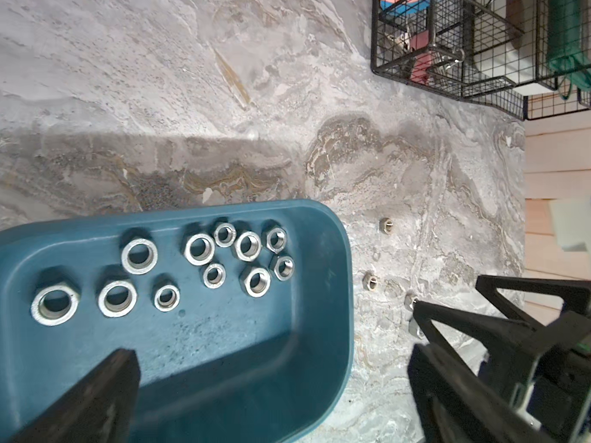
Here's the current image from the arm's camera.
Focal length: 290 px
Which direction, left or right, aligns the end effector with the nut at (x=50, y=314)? Left
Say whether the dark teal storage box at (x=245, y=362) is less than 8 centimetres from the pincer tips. No
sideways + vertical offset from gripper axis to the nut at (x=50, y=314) Left by 14.2 centimetres, down by 6.0 centimetres
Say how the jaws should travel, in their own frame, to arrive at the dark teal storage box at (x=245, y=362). Left by 2.5 centimetres, down by 15.3 centimetres, forward by 10.2 centimetres
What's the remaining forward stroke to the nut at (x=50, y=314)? Around 6.9 centimetres
